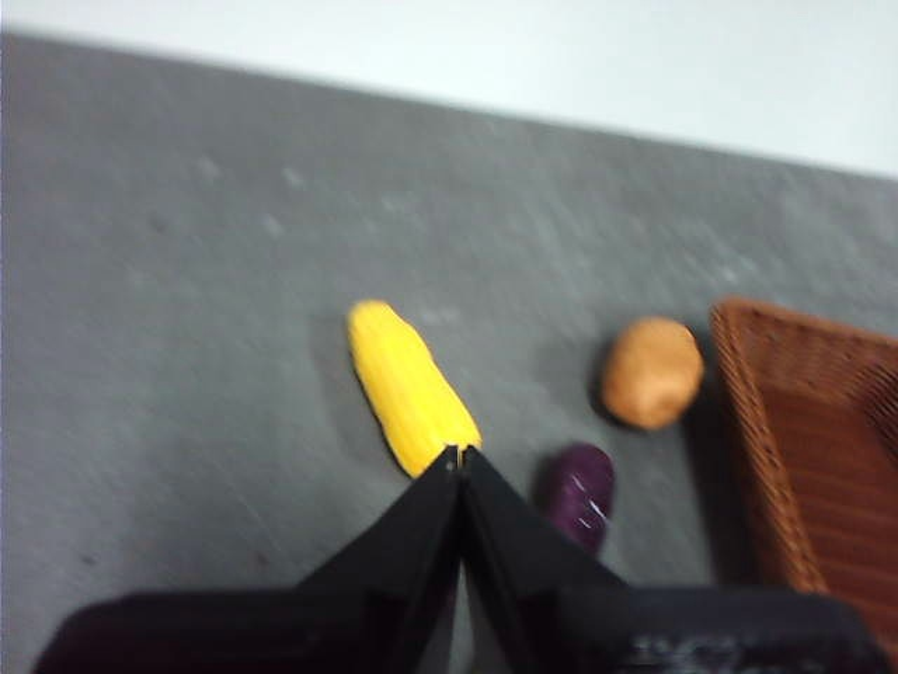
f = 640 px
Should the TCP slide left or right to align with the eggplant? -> right
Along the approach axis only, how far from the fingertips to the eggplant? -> 166 mm
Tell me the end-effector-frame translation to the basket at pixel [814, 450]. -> 253 mm to the right, 163 mm down, 285 mm forward
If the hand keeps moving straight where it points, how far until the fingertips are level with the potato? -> 249 mm
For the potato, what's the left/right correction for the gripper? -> 120 mm to the right
